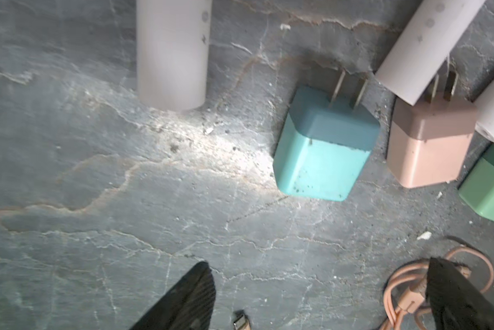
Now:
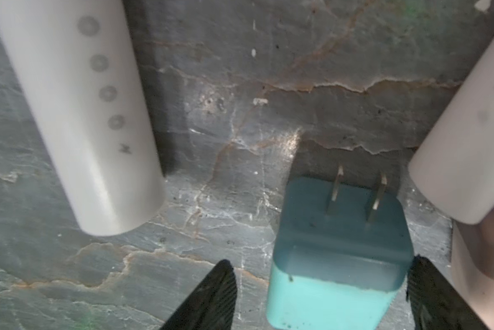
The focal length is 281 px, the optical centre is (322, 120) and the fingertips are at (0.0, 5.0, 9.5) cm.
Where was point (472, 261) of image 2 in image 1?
[406, 134]
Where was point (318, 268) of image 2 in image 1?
[329, 133]
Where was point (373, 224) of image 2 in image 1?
[356, 110]
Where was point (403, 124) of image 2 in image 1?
[369, 53]
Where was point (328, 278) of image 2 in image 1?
[333, 141]
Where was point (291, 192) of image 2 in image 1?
[302, 93]
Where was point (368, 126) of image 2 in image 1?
[350, 53]
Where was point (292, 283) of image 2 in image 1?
[310, 147]
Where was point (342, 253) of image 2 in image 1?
[345, 122]
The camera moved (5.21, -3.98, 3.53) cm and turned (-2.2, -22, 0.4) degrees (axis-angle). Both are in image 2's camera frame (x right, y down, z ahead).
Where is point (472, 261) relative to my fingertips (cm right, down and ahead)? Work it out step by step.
In image 1: (406, 134)
Lens distortion: small
Without the rotation = (406, 134) rotated by (2.2, 22, -0.4) degrees = (547, 124)
Disparity in y = 124 - 261 = -137 px
Pixels from centre = 124 - 120 = 4 px
Depth = (focal length * move down - pixels from centre * move ahead) / disparity = (281 * (-3.98) - 4 * 3.53) / (-137) = (-1118.38 - 14.12) / (-137) = -1132.5 / (-137) = 8.3 cm
Right of the camera ~ 4.4 cm
Down from the camera ~ 3.9 cm
Offset = (right, down, depth) - fingertips = (4.4, 3.9, 8.3) - (0.0, 5.0, 9.5) = (4.4, -1.1, -1.2) cm
Is that point where the fingertips would close? maybe
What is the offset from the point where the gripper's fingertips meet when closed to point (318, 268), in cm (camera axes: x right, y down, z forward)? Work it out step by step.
In image 1: (329, 133)
Lens distortion: small
Without the rotation = (329, 133) rotated by (2.2, 22, -0.4) degrees = (444, 122)
Disparity in y = 122 - 268 = -146 px
Pixels from centre = 122 - 120 = 2 px
Depth = (focal length * move down - pixels from centre * move ahead) / disparity = (281 * (-3.98) - 2 * 3.53) / (-146) = (-1118.38 - 7.06) / (-146) = -1125.44 / (-146) = 7.7 cm
Right of the camera ~ -0.1 cm
Down from the camera ~ 3.8 cm
Offset = (right, down, depth) - fingertips = (-0.1, 3.8, 7.7) - (0.0, 5.0, 9.5) = (-0.1, -1.2, -1.8) cm
Is that point where the fingertips would close? no
